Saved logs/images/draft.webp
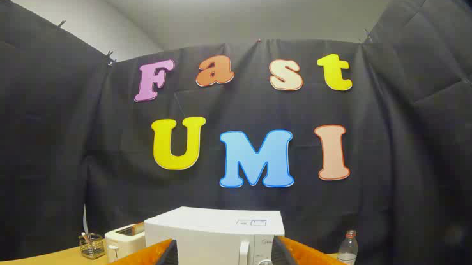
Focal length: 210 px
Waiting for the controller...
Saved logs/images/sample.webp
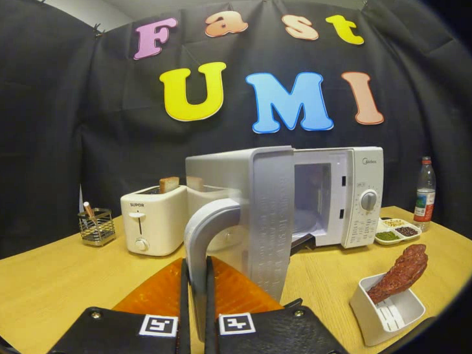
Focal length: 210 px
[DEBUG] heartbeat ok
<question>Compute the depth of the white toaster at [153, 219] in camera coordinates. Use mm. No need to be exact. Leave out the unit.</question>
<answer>432</answer>
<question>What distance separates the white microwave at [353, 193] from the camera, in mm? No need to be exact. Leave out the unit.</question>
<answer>376</answer>
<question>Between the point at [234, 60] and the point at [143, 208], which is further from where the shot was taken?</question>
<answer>point at [234, 60]</answer>
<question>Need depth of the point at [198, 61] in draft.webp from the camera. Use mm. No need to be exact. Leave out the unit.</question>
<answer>1251</answer>
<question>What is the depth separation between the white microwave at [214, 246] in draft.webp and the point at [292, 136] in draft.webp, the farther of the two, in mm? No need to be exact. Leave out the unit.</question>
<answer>538</answer>
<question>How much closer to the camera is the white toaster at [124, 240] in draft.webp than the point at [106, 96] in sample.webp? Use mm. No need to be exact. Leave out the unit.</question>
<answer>369</answer>
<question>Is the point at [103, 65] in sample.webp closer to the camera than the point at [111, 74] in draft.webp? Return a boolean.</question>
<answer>true</answer>
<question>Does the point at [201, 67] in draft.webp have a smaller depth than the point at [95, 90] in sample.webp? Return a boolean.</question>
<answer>false</answer>
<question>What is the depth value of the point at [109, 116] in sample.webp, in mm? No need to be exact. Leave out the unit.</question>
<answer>880</answer>
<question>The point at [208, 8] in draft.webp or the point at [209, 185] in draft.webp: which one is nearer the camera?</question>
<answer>point at [209, 185] in draft.webp</answer>
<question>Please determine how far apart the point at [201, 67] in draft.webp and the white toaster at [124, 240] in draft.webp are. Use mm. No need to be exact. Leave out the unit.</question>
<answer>1129</answer>
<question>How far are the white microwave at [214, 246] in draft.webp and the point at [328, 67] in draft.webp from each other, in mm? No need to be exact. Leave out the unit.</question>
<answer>1177</answer>
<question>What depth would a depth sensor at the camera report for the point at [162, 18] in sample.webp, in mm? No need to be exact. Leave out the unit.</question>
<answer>880</answer>
